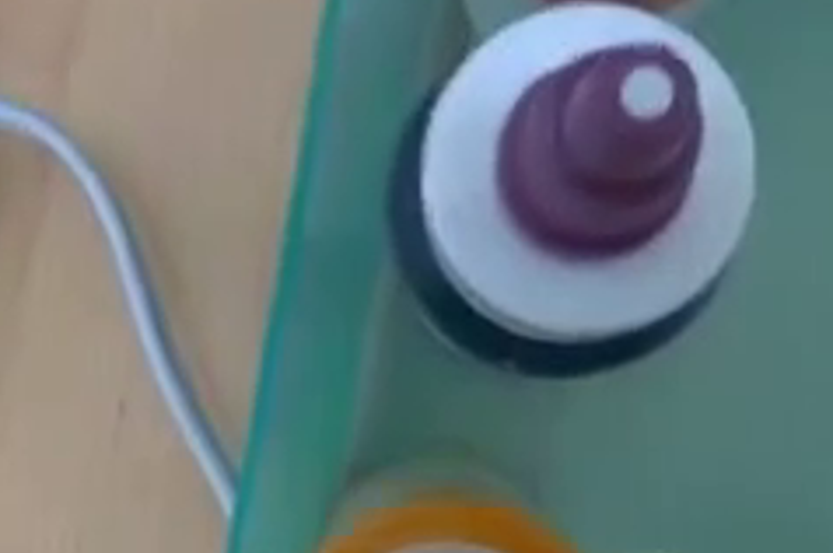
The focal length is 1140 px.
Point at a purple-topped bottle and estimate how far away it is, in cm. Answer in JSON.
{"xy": [575, 169], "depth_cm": 8.5}
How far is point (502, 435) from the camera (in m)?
0.19
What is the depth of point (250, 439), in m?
0.19
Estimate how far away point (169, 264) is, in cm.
19.2
